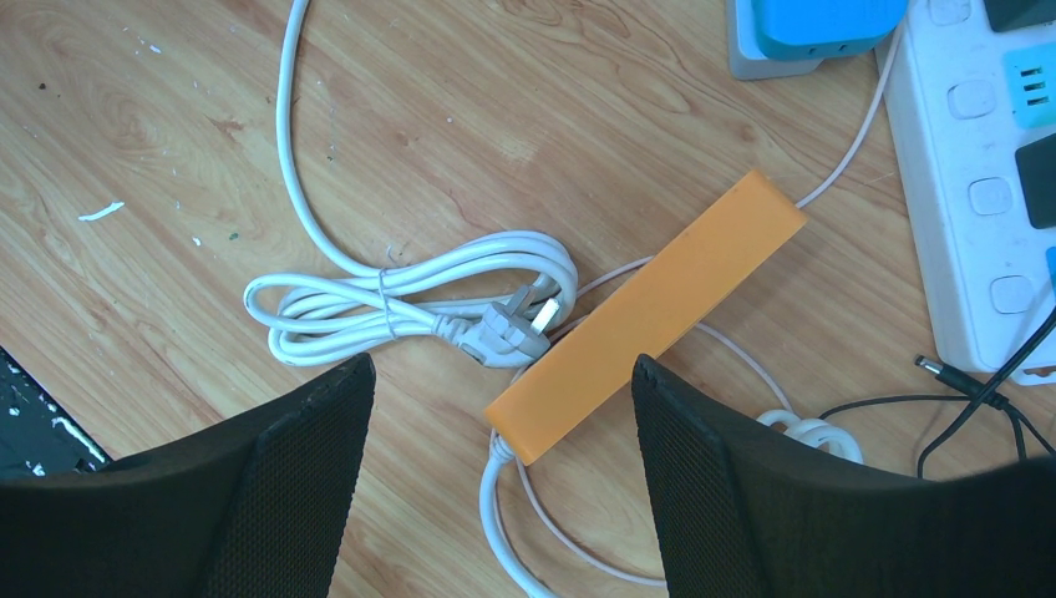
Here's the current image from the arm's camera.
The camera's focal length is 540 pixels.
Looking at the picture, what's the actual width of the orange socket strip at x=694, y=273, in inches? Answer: ~1.2 inches
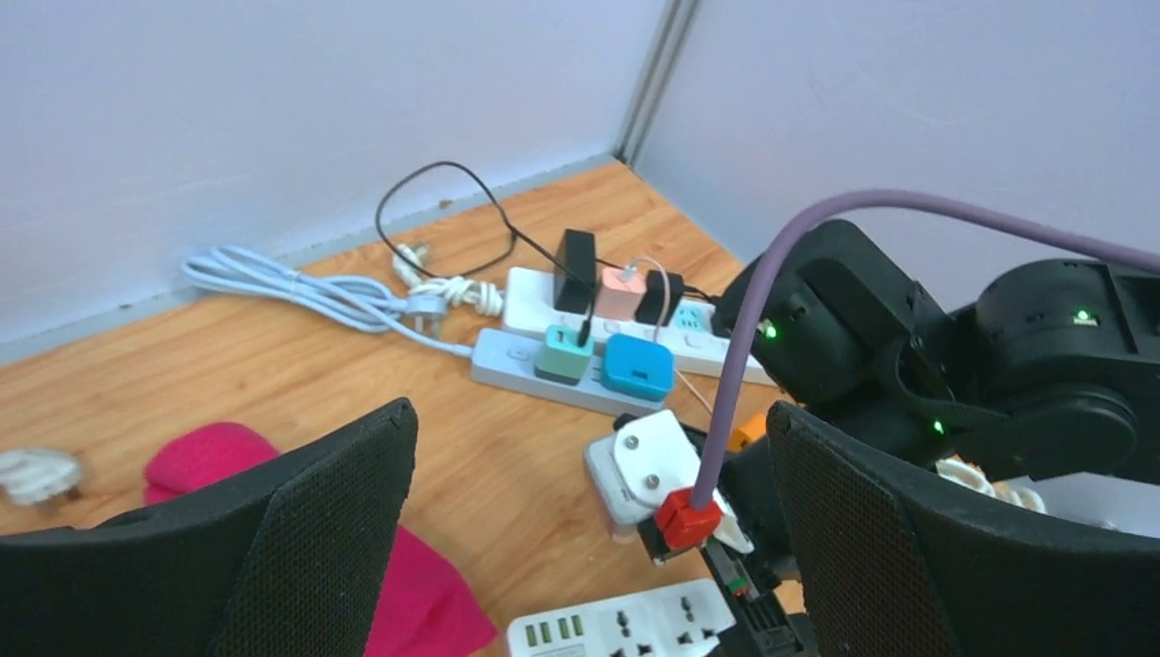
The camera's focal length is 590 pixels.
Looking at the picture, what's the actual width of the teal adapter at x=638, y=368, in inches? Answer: ~2.6 inches
